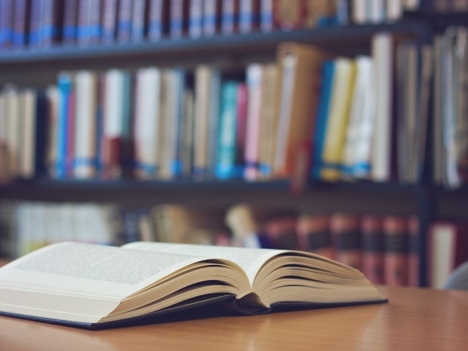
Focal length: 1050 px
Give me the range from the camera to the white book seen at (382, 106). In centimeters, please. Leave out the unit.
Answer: 204
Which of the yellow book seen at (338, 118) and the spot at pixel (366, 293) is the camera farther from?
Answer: yellow book seen at (338, 118)
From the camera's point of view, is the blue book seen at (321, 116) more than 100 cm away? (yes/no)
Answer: Yes.
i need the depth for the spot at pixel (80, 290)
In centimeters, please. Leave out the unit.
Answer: 118
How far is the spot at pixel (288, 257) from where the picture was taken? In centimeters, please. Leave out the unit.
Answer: 127
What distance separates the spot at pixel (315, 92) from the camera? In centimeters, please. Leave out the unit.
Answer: 214
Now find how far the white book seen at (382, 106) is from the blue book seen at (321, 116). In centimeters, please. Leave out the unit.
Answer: 13
